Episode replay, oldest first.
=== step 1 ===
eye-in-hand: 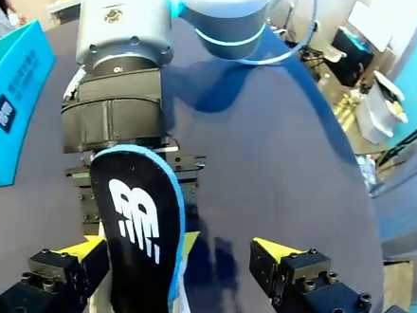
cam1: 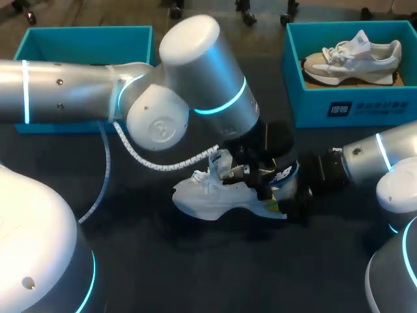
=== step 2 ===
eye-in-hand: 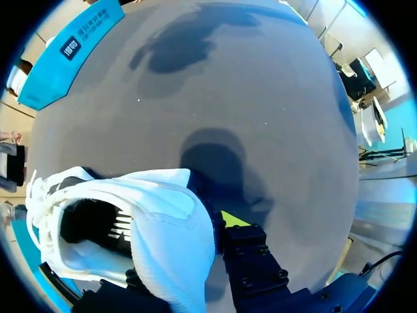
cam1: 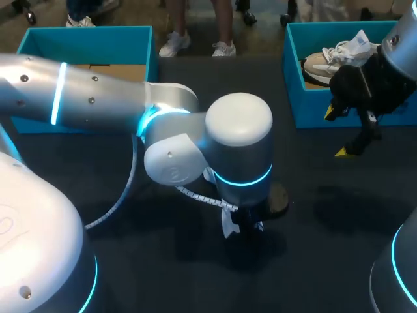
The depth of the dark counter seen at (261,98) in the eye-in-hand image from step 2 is one hundred fifty-four millimetres.
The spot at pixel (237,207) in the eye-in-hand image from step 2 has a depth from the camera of one hundred forty millimetres.
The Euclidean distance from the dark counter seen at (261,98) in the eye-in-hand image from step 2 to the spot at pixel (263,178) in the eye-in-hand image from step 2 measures ninety-nine millimetres.
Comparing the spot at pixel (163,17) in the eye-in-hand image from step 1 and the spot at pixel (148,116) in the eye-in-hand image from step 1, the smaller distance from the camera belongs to the spot at pixel (148,116) in the eye-in-hand image from step 1.
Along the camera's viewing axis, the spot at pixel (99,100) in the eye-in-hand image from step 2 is one hundred fifty-five millimetres out.
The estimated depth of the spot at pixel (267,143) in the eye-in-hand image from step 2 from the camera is one hundred forty-eight millimetres.
